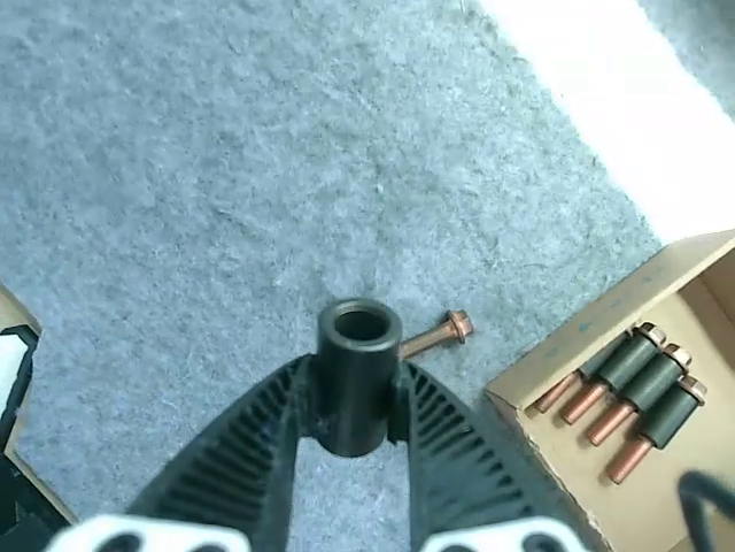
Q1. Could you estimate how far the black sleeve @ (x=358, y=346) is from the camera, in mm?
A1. 104 millimetres

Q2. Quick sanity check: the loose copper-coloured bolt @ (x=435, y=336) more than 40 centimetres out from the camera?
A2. nope

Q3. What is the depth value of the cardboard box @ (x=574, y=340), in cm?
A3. 27.1 centimetres

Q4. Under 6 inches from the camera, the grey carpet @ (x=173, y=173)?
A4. nope

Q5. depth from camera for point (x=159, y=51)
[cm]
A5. 27.9 centimetres

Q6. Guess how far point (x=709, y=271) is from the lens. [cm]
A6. 30.3 centimetres

